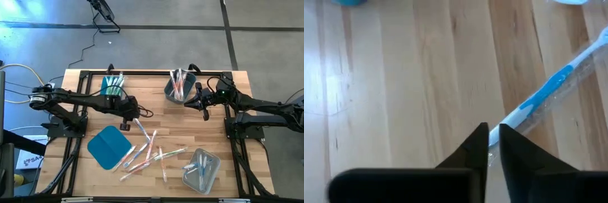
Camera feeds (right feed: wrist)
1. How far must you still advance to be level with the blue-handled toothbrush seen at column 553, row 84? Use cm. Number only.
7.1
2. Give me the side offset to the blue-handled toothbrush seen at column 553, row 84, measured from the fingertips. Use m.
0.061 right
